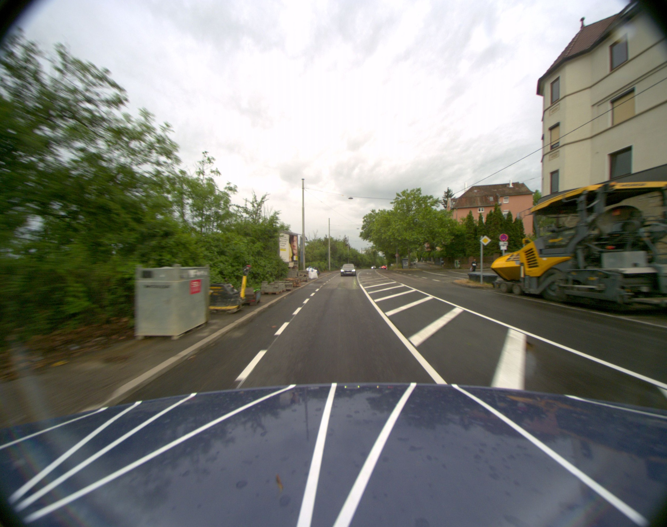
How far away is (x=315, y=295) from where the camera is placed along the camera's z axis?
11.9 m

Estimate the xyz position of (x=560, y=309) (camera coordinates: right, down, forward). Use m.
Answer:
(7.47, 1.43, 7.76)

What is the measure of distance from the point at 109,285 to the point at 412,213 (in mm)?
36734

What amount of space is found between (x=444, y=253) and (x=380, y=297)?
36.2 metres

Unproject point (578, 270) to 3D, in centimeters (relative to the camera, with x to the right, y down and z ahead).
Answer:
(801, 14, 768)

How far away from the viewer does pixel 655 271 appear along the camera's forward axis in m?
6.28

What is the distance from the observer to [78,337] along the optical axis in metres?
4.31

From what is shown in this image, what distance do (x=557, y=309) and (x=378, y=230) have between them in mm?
30593

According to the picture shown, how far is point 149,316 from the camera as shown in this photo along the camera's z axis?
4436 mm

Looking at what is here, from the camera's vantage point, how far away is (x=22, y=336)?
3.61 meters

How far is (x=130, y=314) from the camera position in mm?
5324

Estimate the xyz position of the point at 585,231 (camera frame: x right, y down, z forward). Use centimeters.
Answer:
(780, -107, 728)

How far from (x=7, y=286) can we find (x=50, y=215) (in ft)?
9.86

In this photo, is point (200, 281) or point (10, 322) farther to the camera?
point (200, 281)

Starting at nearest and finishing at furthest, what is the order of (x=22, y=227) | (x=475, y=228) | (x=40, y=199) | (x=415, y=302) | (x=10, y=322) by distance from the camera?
1. (x=10, y=322)
2. (x=22, y=227)
3. (x=40, y=199)
4. (x=415, y=302)
5. (x=475, y=228)

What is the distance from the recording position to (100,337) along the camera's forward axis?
14.9 feet

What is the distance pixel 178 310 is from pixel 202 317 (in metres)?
0.95

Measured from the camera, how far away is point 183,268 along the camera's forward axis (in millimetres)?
7224

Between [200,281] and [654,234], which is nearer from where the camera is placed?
[200,281]

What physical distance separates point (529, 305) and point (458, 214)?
46.7m

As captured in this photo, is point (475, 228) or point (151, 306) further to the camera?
point (475, 228)

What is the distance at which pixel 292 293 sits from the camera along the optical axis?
1250cm

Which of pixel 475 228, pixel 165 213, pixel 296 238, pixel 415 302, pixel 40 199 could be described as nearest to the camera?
pixel 40 199
